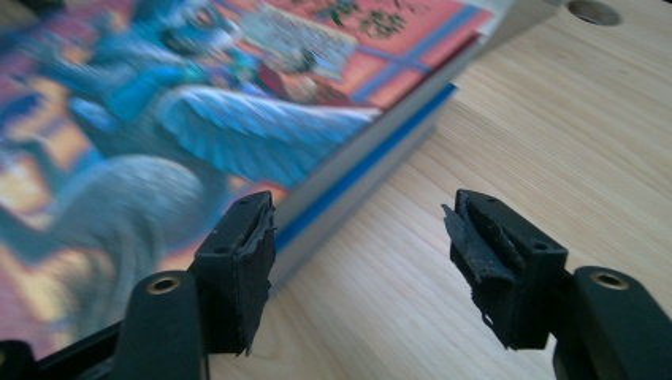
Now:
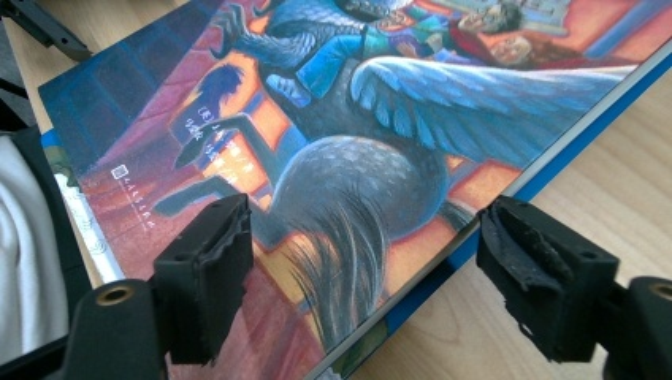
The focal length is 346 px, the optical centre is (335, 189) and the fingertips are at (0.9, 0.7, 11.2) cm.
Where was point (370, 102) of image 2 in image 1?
[176, 128]
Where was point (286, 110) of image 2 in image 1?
[90, 134]
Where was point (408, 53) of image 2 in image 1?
[219, 85]
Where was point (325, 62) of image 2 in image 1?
[140, 91]
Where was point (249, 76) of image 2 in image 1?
[56, 103]
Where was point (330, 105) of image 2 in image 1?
[136, 129]
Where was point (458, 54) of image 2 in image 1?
[261, 89]
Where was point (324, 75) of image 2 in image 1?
[137, 103]
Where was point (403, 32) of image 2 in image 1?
[218, 67]
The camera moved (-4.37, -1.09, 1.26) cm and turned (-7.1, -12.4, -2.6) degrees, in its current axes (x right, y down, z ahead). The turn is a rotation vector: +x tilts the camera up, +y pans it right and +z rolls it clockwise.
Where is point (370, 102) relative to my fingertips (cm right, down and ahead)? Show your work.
In image 1: (176, 128)
Lens distortion: small
Without the rotation = (176, 128) rotated by (7.1, 12.4, 2.6) degrees = (260, 83)
Shift in x = 260 - 370 = -110 px
Pixels from centre = 260 - 335 = -75 px
Depth = (focal length * move right - pixels from centre * move ahead) / shift = (346 * (-4.37) - (-75) * 1.26) / (-110) = (-1512.02 - (-94.5)) / (-110) = -1417.52 / (-110) = 12.9 cm
Right of the camera = (x - centre x) * depth / focal length = (370 - 335) * 12.9 / 346 = 1.3 cm
Down from the camera = (y - centre y) * depth / focal length = (102 - 189) * 12.9 / 346 = -3.2 cm
Offset = (right, down, depth) - fingertips = (1.3, -3.2, 12.9) - (0.9, 0.7, 11.2) = (0.4, -3.9, 1.7) cm
Would the fingertips close on that exact spot? no
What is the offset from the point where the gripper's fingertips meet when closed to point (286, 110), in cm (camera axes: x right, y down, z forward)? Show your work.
In image 1: (90, 134)
Lens distortion: small
Without the rotation = (90, 134) rotated by (7.1, 12.4, 2.6) degrees = (187, 89)
Shift in x = 187 - 286 = -99 px
Pixels from centre = 187 - 335 = -148 px
Depth = (focal length * move right - pixels from centre * move ahead) / shift = (346 * (-4.37) - (-148) * 1.26) / (-99) = (-1512.02 - (-186.48)) / (-99) = -1325.54 / (-99) = 13.4 cm
Right of the camera = (x - centre x) * depth / focal length = (286 - 335) * 13.4 / 346 = -1.9 cm
Down from the camera = (y - centre y) * depth / focal length = (110 - 189) * 13.4 / 346 = -3.1 cm
Offset = (right, down, depth) - fingertips = (-1.9, -3.1, 13.4) - (0.9, 0.7, 11.2) = (-2.8, -3.8, 2.2) cm
Would the fingertips close on that exact spot? no
